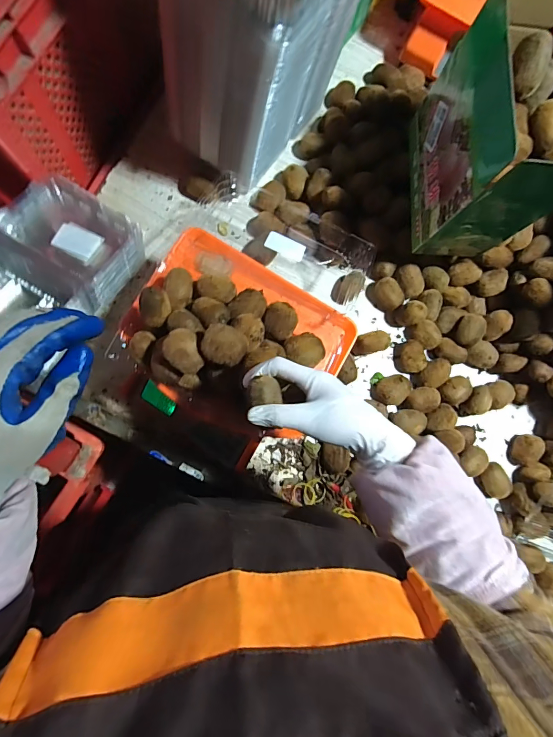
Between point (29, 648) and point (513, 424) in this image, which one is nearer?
point (29, 648)

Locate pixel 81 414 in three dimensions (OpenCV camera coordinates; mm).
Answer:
(-302, 71, 580)

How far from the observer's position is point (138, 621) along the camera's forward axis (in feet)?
0.634

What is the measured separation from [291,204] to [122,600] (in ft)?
2.040

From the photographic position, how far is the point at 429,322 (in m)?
0.665

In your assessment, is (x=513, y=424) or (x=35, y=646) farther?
(x=513, y=424)

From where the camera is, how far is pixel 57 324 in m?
0.272

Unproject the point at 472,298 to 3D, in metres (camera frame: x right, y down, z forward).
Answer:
(0.359, -0.129, 0.687)

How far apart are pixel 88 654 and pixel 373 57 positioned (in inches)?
40.99

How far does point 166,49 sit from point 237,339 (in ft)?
1.402

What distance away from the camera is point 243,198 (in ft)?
2.275

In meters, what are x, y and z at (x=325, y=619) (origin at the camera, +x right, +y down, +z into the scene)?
(0.026, 0.132, 0.198)

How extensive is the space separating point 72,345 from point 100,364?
38.3 cm

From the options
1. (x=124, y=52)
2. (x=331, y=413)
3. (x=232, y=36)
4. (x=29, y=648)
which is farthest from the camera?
(x=124, y=52)

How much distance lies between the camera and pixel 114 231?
59.9cm

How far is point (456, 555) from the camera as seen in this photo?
331 millimetres

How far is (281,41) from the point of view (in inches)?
16.34

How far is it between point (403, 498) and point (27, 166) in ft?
2.241

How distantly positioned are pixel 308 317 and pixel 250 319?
0.424 ft

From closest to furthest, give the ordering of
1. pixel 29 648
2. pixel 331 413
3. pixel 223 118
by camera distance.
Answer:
pixel 29 648
pixel 331 413
pixel 223 118

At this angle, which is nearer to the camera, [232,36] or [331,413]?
[331,413]

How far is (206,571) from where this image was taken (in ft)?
0.717

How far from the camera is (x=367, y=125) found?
0.670m
